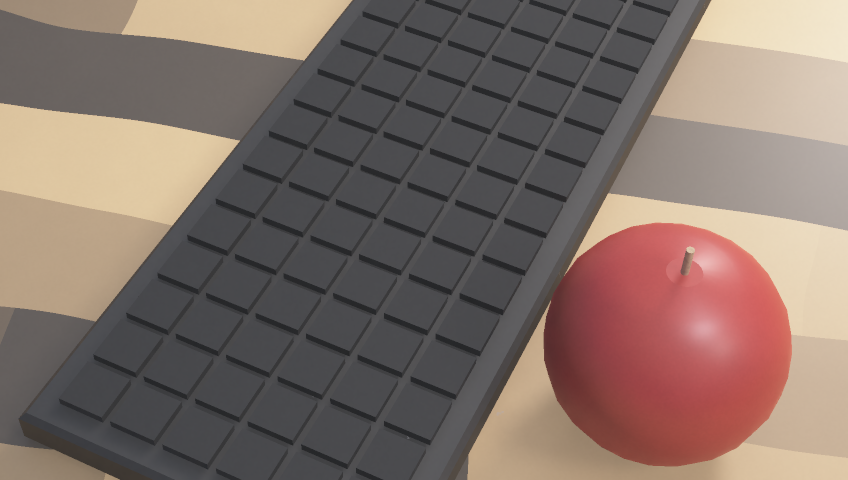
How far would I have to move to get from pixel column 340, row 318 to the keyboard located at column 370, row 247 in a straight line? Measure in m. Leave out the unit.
0.032
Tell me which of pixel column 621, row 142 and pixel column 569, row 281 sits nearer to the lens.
pixel column 569, row 281
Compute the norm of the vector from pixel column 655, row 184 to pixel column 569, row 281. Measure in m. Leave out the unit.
0.115
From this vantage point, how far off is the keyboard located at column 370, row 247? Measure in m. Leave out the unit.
0.487
